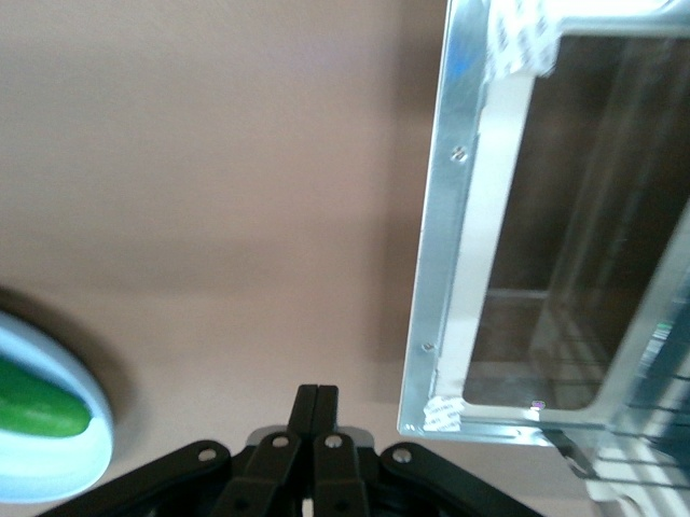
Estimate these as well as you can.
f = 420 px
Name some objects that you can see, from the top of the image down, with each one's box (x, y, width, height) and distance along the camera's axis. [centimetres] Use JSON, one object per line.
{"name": "light blue bowl", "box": [0, 311, 113, 192], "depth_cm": 36.9}
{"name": "green cucumber", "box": [0, 358, 92, 79], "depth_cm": 30.0}

